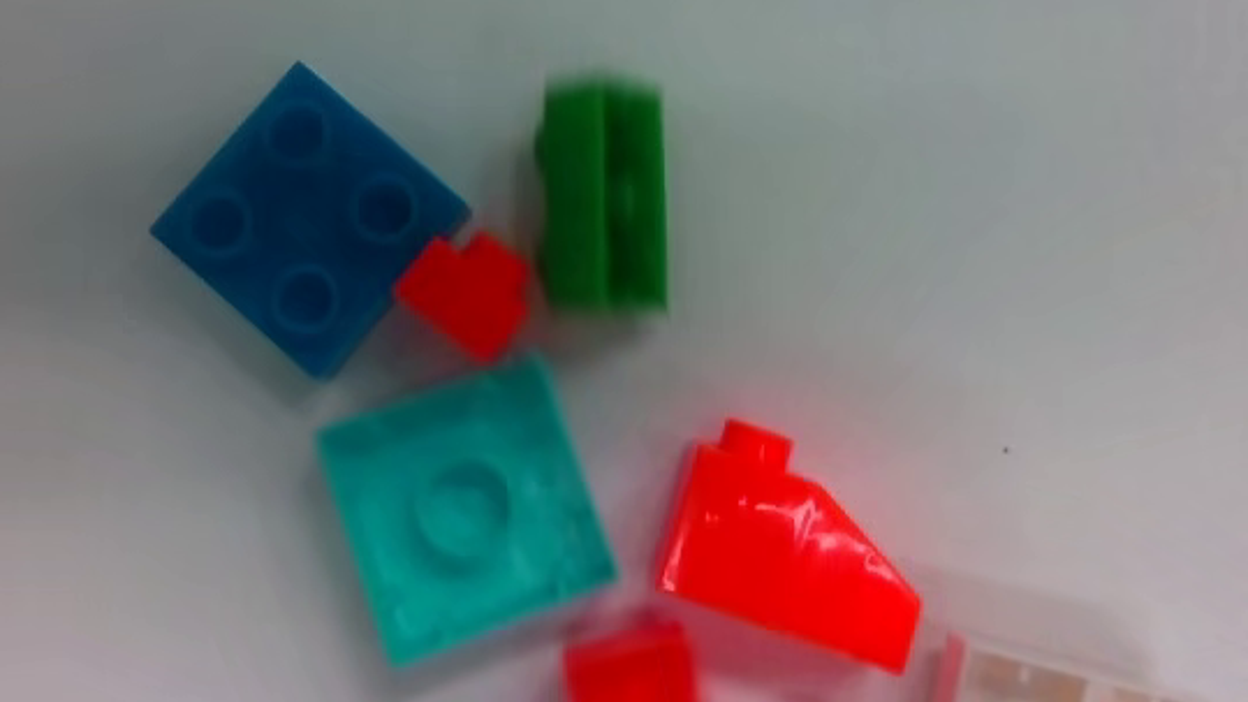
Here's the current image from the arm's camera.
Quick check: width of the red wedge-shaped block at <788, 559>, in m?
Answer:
0.019 m.
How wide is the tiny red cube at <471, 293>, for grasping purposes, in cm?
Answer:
1.6 cm.
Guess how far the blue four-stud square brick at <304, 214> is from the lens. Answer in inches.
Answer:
7.4 in.
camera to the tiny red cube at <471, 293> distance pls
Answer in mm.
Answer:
182 mm.
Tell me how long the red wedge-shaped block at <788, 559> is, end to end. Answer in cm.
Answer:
3.0 cm.
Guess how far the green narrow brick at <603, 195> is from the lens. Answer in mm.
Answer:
182 mm.
